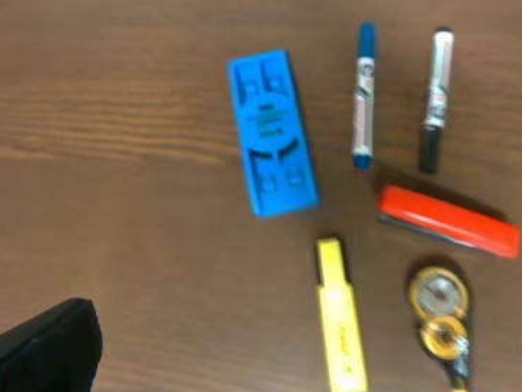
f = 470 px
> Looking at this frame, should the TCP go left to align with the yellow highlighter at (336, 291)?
No.
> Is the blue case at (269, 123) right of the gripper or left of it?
Left.
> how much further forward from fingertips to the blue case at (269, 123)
28.6 centimeters.
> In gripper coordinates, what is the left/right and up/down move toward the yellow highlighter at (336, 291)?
Right 2.0 centimeters; down 16.2 centimeters.
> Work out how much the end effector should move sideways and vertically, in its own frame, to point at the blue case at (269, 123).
Left 3.3 centimeters; down 6.8 centimeters.
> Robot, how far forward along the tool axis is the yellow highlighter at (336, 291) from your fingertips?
19.3 centimeters.
